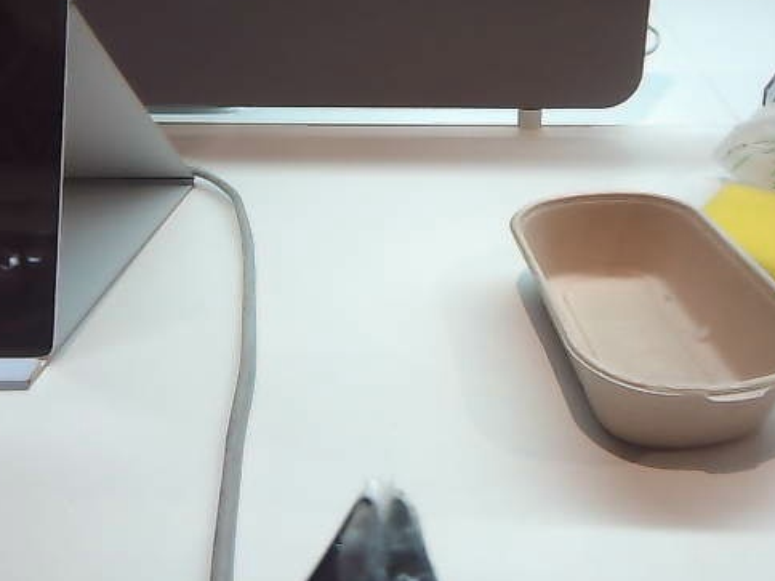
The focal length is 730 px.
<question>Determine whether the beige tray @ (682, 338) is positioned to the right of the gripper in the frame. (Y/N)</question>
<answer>Y</answer>
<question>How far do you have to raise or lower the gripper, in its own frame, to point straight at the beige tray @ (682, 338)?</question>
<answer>17.1cm down</answer>
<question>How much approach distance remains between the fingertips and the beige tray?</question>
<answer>24.1cm</answer>
